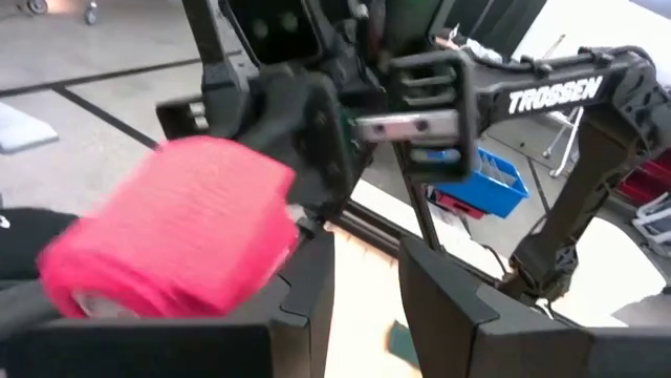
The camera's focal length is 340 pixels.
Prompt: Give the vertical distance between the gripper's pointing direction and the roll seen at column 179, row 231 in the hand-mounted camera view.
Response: Up by 0.019 m

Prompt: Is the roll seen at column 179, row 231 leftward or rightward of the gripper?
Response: Left

